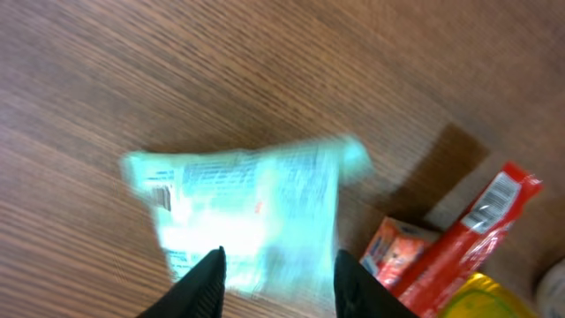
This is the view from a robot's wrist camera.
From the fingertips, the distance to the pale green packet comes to 6.8 cm.
